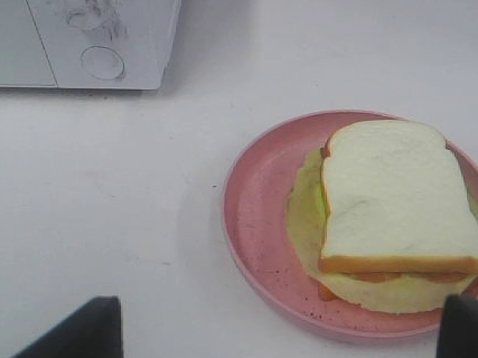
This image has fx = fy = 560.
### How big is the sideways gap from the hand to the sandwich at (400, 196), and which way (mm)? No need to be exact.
Right 88 mm

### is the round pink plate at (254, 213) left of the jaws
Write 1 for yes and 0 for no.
1

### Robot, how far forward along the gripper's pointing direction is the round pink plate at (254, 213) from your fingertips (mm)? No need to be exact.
306 mm

